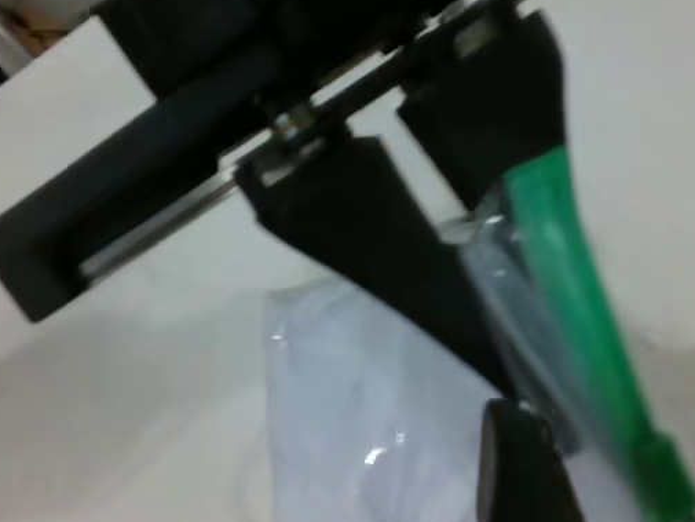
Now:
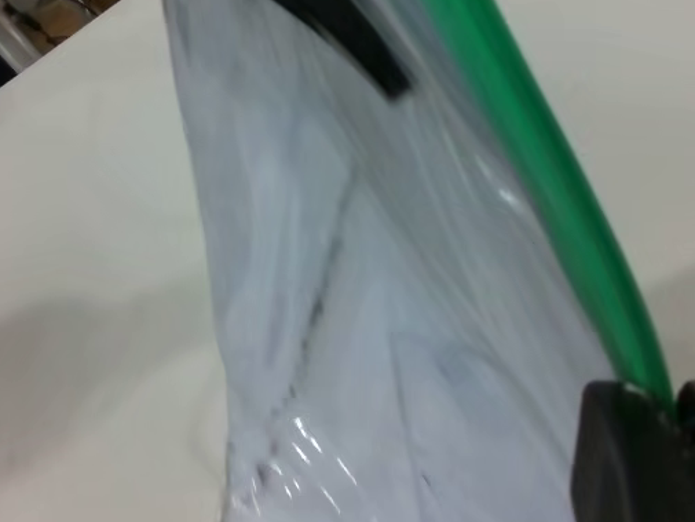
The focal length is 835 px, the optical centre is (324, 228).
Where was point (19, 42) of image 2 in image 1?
[7, 39]
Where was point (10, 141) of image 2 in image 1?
[14, 153]
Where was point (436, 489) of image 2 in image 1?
out of view
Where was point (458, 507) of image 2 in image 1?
out of view
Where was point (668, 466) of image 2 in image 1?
on the gripper
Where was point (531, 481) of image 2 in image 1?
out of view
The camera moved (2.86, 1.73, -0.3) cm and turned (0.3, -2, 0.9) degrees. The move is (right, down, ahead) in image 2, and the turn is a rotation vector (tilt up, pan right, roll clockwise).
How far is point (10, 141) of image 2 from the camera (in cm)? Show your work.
Same point in image 1: (14, 153)
Lens distortion: small
With the camera's turn undone = (14, 153) rotated by (-0.3, 2, -0.9) degrees = (46, 163)
Shift in x = 46 - 10 = 36 px
Pixels from centre = 46 - 324 = -278 px
Depth = (focal length * move right - pixels from centre * move ahead) / shift = (835 * 2.86 - (-278) * (-0.3)) / 36 = (2388.1 - 83.4) / 36 = 2304.7 / 36 = 64.0 cm
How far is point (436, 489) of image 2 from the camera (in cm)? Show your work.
Same point in image 1: out of view, so can't triangulate
Depth by eye ≈ 31.1 cm
